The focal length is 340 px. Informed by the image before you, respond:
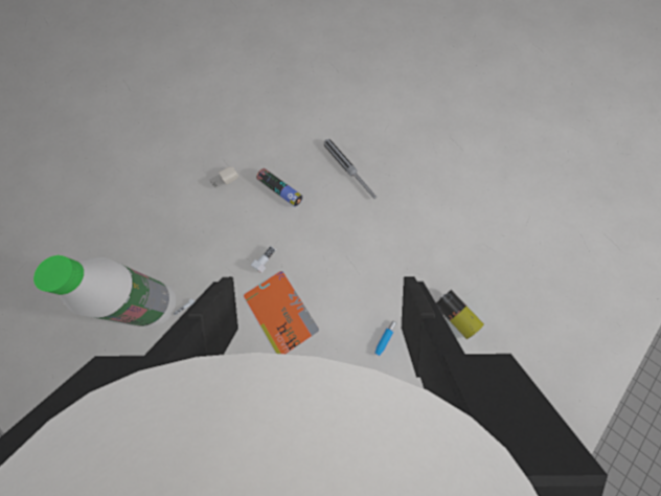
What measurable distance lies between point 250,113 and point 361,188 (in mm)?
202

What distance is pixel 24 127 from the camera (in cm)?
52.2

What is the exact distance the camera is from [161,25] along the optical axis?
575mm

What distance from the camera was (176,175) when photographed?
0.475 metres

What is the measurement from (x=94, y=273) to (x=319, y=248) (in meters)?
0.224

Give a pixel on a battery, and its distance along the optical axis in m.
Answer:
[459, 314], 0.360 m

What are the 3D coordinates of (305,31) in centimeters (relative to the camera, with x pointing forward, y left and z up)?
(54.9, 3.8, 34.6)

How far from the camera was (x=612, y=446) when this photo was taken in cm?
103.0

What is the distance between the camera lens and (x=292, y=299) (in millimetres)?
405

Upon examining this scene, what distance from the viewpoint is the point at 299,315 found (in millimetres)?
398

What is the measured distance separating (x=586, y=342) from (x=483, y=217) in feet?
0.582

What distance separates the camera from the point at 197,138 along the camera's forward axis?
0.493 meters

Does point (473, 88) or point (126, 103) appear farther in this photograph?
point (126, 103)

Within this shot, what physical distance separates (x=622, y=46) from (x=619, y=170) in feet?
0.737

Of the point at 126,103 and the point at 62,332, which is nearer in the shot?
the point at 62,332

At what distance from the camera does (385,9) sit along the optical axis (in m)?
0.553

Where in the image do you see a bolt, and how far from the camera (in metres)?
[263,260], 0.412 metres

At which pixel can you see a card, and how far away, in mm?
(280, 313), 401 mm

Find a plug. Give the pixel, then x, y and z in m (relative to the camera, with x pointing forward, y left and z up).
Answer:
(385, 339), at (0.373, -0.061, -0.100)

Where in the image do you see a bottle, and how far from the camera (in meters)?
(106, 290), 0.312 meters

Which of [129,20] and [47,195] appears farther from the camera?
[129,20]

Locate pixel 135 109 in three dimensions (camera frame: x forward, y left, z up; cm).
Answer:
(51.9, 28.5, 20.4)

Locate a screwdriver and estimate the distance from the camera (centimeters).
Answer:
[346,164], 44.6 centimeters
